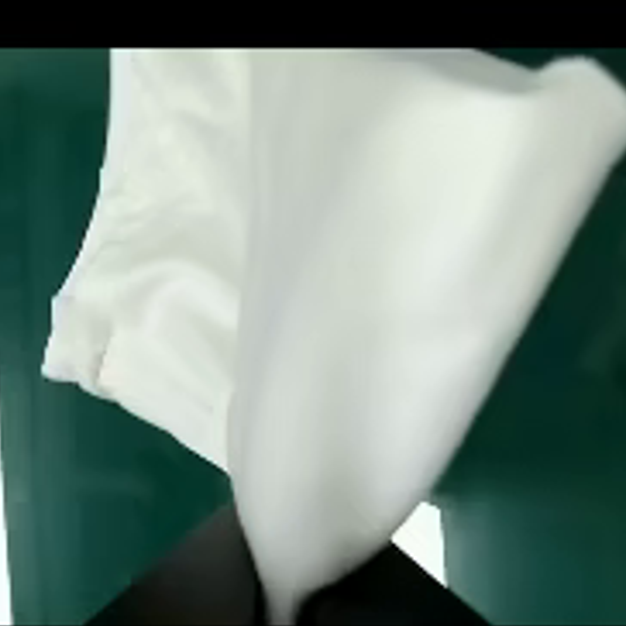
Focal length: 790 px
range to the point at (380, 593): 112 millimetres.
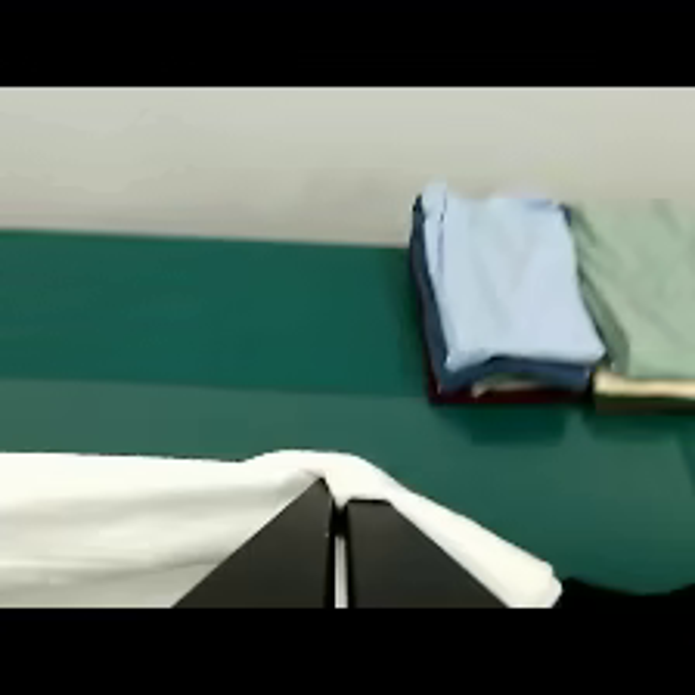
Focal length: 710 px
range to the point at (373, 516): 141 millimetres.
